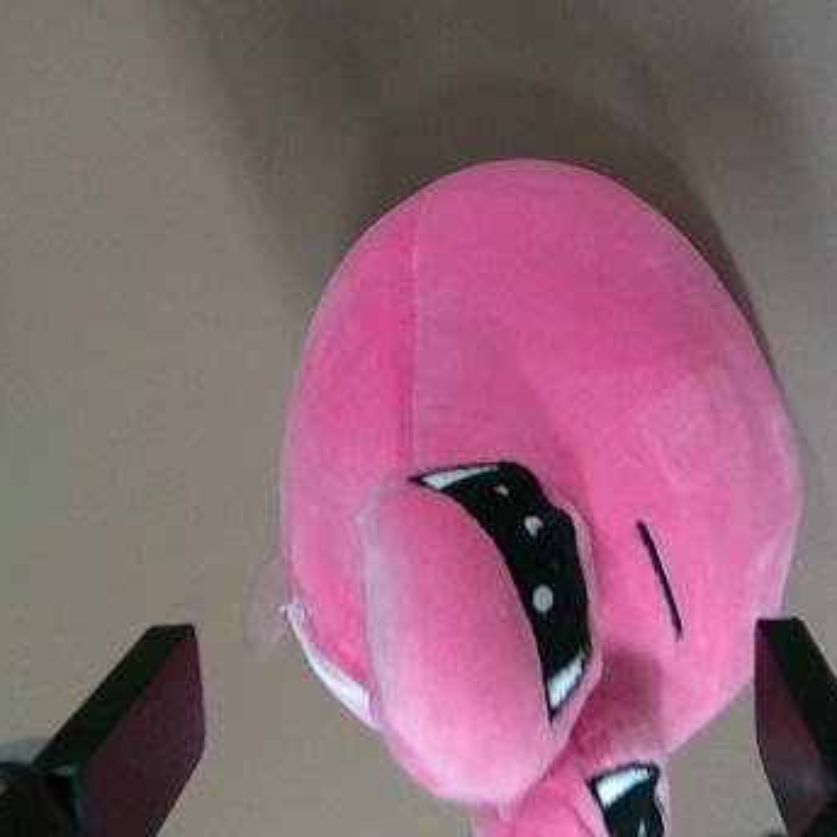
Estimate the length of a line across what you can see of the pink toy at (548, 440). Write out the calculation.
Actual size ≈ 16.5 cm
Edges: (472, 824), (601, 178)
Size in the image = √((601 − 472)² + (824 − 178)²) = 659 px
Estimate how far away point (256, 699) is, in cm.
43.5
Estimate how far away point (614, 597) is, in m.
0.205
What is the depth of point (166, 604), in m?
0.439
